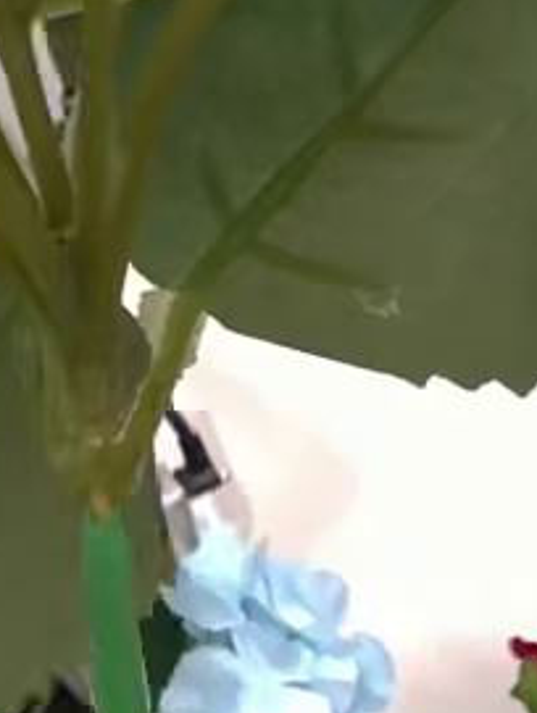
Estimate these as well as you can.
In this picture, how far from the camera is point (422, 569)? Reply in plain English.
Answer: 21.9 inches from the camera.
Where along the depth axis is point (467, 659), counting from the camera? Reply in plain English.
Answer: About 19.8 inches from the camera.
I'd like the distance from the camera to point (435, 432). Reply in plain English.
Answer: Close to 25.5 inches.
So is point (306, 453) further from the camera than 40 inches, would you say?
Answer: no
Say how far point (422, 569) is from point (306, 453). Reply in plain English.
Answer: It's about 5.1 inches.
